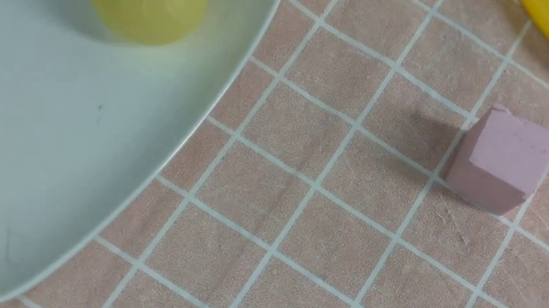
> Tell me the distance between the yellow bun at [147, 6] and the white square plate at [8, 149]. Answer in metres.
Approx. 0.096 m
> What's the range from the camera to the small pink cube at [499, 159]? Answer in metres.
Approx. 0.285 m
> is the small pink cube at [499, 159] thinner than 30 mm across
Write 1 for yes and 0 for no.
0
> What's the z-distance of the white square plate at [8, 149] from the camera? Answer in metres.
Approx. 0.291 m
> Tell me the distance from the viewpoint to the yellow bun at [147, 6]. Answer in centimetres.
Approx. 27.8 cm
